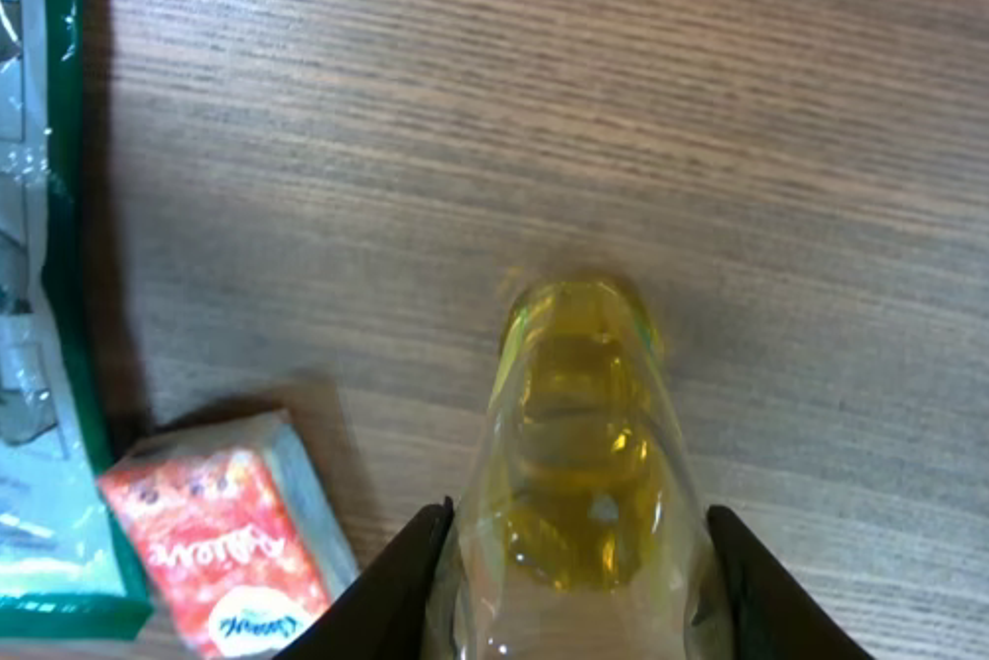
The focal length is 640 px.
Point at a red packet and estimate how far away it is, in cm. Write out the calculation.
Position in the image: (213, 493)
Edge pixels: (152, 578), (318, 487)
Size in the image = √((318 - 152)² + (578 - 487)²) = 189 px
Physical size ≈ 5.5 cm
Depth = focal length · physical size / size in the image = 640 · 5.5 / 189 = 18.6 cm
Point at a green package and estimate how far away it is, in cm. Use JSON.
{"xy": [50, 582], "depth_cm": 21.3}
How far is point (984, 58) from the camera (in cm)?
16.7
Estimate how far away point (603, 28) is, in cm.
16.7
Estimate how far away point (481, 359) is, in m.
0.20
